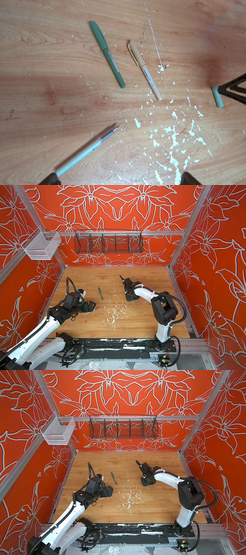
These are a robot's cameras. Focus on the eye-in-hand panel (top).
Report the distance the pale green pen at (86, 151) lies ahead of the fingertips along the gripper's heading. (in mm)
95 mm
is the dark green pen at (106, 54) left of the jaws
yes
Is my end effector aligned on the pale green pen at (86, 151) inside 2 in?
no
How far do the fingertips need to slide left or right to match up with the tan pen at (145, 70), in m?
0.063 m right
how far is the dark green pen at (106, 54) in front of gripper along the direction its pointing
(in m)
0.207 m
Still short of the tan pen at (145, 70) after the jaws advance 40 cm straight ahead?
no
